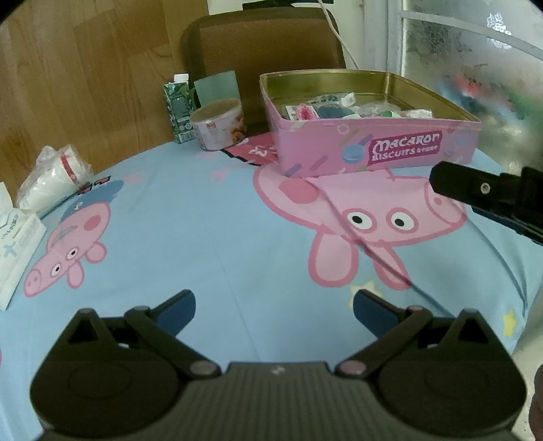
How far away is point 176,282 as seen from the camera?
19.3cm

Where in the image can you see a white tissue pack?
[17,251]

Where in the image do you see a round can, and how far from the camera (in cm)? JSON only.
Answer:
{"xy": [219, 124], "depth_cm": 32.7}

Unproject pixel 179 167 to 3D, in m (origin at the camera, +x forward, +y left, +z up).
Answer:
(0.331, 0.139, 0.091)

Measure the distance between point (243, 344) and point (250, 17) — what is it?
54.0cm

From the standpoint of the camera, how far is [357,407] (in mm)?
42

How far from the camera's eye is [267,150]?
0.33 metres

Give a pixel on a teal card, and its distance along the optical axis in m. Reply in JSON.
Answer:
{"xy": [217, 87], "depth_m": 0.386}

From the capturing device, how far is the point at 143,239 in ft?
0.76

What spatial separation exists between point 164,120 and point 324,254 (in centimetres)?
43.0

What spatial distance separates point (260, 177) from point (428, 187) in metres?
0.20

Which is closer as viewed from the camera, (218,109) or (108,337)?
(108,337)

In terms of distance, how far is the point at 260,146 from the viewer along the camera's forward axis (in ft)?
1.12

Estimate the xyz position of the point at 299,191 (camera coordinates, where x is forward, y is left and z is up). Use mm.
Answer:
(258, -23, 42)

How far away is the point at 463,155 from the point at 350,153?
18.7 cm

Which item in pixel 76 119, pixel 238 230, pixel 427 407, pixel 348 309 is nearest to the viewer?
pixel 427 407

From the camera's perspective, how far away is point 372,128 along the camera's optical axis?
238mm

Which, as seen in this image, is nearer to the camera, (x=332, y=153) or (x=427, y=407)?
(x=427, y=407)

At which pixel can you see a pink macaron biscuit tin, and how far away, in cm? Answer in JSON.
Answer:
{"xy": [380, 149], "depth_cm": 25.8}

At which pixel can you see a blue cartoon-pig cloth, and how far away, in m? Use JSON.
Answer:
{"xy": [204, 221], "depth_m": 0.241}

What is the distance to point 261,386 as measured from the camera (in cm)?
5.1

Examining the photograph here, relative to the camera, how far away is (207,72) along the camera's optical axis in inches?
15.88

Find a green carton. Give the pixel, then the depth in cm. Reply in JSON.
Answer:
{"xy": [178, 109], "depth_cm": 38.6}
